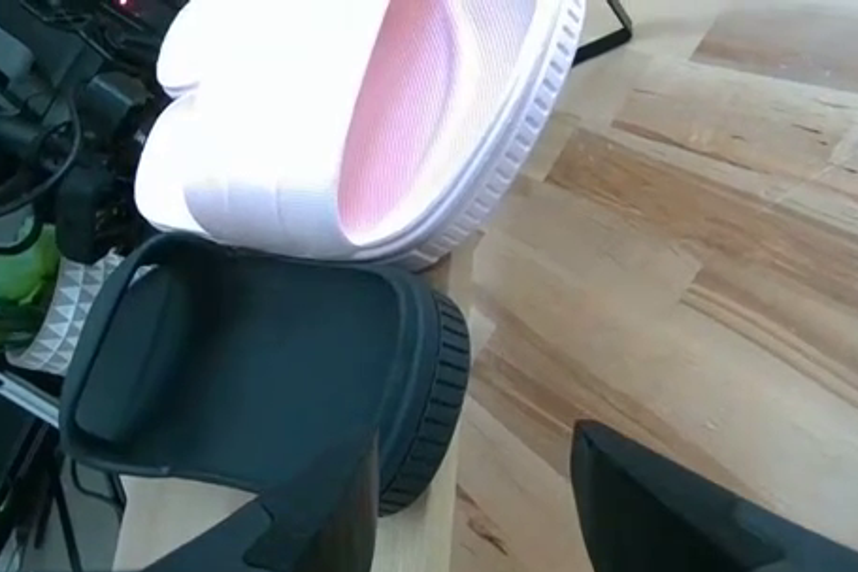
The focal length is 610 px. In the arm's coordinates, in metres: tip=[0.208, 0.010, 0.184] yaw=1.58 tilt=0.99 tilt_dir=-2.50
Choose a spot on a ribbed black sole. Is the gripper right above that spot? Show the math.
Ribbed black sole: at (444, 404)
Spot straight below the gripper: (781, 525)
Offset right in the image ≈ -0.037 m
Offset up in the image ≈ 0.022 m
Image right, in the arm's axes = (cos(yaw), sin(yaw)) = (cos(1.58), sin(1.58)) = (-0.009, 1.000)
Image up, in the arm's axes = (-sin(yaw), cos(yaw)) = (-1.000, -0.009)
Move = offset right × image right + offset up × image up = -0.037 × (-0.009, 1.000) + 0.022 × (-1.000, -0.009) = (-0.022, -0.037) m
New position = tip + move = (0.208, 0.010) + (-0.022, -0.037) = (0.186, -0.027) m
Length of the move = √((-0.022)² + (-0.037)²) = 0.043 m
Lined up (within 0.02 m)? 0.043 ≥ 0.02, so no
